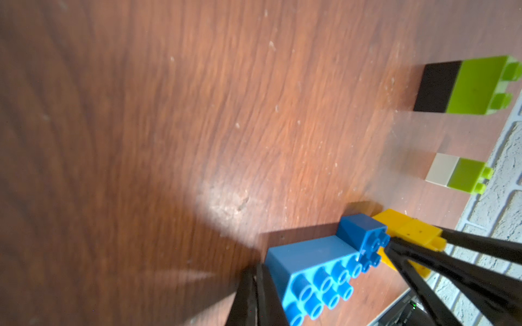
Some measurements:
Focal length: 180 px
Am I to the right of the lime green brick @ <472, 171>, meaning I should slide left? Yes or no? No.
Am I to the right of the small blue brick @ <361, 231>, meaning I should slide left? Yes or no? No.
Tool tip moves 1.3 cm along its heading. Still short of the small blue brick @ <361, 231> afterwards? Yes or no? Yes.
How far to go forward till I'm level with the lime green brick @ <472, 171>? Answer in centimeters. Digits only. 9.4
